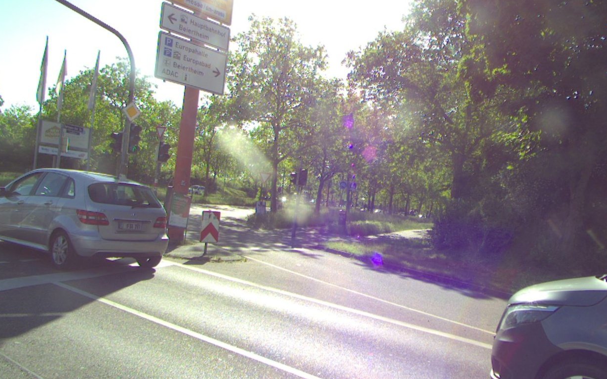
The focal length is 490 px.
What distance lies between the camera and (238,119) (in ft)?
113

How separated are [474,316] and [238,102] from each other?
29397 millimetres

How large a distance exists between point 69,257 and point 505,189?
16.6m

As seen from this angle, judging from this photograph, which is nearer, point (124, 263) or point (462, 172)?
point (124, 263)

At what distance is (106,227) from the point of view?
7.99 meters

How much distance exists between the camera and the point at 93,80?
3723 centimetres

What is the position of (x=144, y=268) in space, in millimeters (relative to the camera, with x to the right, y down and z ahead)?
(-2941, 1427, 9385)

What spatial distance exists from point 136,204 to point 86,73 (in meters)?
36.6

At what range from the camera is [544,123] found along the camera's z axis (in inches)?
453

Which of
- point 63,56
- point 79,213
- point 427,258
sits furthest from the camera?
point 63,56

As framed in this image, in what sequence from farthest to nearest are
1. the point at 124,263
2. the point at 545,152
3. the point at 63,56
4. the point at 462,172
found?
1. the point at 63,56
2. the point at 462,172
3. the point at 545,152
4. the point at 124,263

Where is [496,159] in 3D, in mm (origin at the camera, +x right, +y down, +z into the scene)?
(6144, -933, 14985)

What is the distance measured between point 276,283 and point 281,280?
19.3 inches

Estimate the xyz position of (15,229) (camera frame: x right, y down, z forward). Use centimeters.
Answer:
(-504, 70, 914)

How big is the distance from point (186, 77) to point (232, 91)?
71.2ft

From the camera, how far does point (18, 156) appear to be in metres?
64.9

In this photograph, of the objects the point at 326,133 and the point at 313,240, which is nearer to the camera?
the point at 313,240

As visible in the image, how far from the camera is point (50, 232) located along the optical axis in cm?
841

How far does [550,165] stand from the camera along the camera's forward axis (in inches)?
489

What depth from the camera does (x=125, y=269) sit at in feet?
29.6

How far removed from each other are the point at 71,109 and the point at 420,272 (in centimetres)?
5751

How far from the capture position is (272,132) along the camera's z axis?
42242 mm

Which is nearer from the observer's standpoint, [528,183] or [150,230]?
[150,230]
